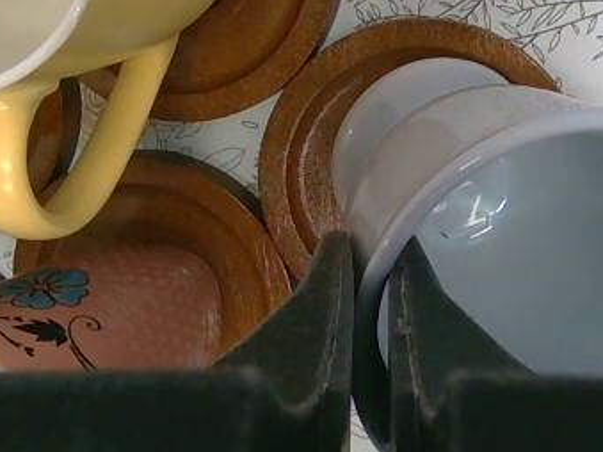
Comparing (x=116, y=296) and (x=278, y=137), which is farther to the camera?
(x=278, y=137)

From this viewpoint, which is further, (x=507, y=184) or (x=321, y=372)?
(x=507, y=184)

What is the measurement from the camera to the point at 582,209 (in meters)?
0.166

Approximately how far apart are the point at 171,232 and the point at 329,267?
0.475ft

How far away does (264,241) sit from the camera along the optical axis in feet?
0.810

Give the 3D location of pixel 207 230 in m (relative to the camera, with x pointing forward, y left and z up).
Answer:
(0.253, 0.033, -0.001)

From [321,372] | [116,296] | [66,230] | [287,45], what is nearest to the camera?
[321,372]

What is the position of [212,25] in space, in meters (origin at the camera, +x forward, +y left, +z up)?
(0.227, 0.029, 0.065)

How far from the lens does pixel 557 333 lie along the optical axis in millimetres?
167

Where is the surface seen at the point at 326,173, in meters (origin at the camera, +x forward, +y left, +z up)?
(0.234, -0.009, 0.018)

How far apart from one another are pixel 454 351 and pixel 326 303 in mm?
24

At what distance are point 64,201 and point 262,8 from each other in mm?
89

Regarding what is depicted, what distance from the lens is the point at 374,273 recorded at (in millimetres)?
119

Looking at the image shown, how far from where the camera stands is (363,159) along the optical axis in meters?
0.205

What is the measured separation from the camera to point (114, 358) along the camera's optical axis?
0.181 meters

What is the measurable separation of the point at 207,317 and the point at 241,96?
74mm

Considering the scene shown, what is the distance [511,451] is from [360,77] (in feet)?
0.644

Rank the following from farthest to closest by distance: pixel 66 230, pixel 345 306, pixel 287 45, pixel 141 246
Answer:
pixel 141 246 > pixel 287 45 > pixel 66 230 > pixel 345 306

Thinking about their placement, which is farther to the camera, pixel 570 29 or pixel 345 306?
pixel 570 29

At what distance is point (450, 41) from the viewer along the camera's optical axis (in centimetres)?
20.8

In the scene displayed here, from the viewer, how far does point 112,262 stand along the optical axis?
0.733ft

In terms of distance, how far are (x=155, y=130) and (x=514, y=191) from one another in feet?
0.443

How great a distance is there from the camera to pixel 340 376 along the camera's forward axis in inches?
3.18
